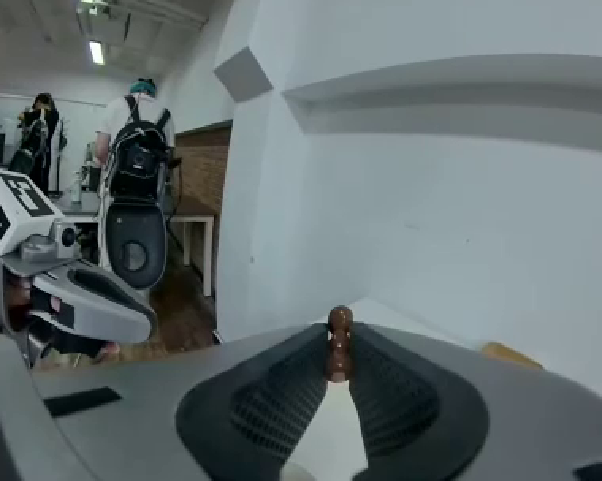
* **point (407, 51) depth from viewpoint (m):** 0.505
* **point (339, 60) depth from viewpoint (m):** 0.697
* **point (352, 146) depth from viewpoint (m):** 0.892
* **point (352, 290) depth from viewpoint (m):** 0.940
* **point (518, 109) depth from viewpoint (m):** 0.427
